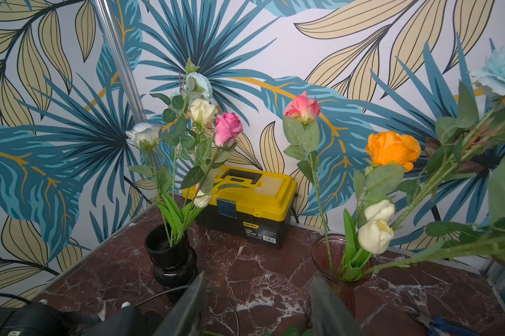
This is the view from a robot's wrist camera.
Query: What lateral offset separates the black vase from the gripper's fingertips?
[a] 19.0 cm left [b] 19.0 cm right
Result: a
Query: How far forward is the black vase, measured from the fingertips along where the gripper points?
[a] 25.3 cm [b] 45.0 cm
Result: a
